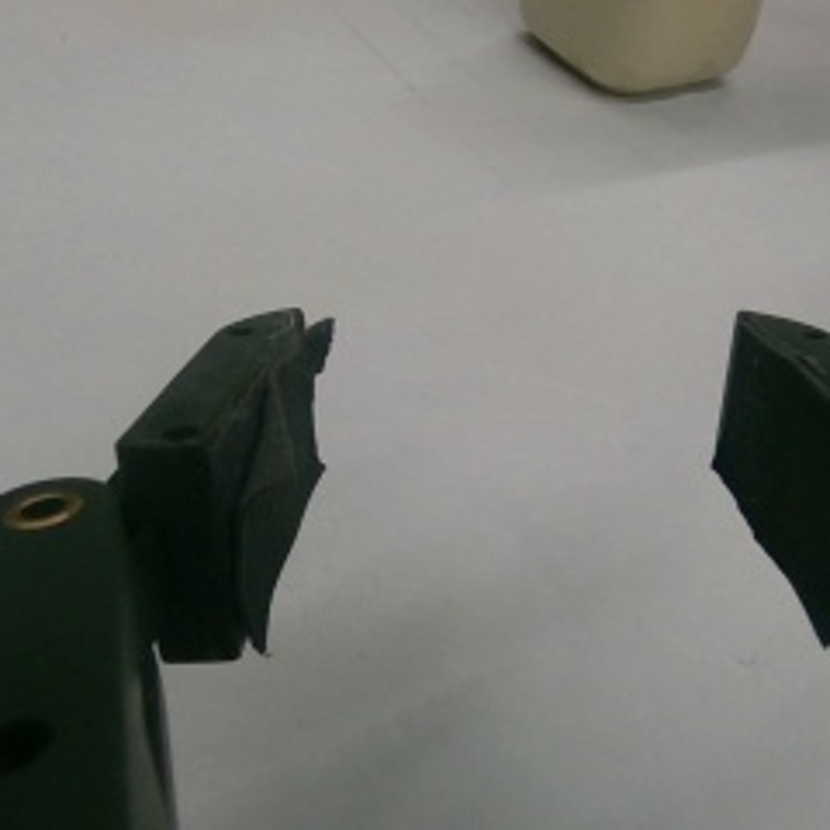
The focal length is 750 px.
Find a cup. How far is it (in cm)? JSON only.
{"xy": [644, 39], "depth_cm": 28.4}
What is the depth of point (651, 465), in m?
0.18
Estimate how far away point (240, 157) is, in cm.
24.1
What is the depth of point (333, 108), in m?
0.27
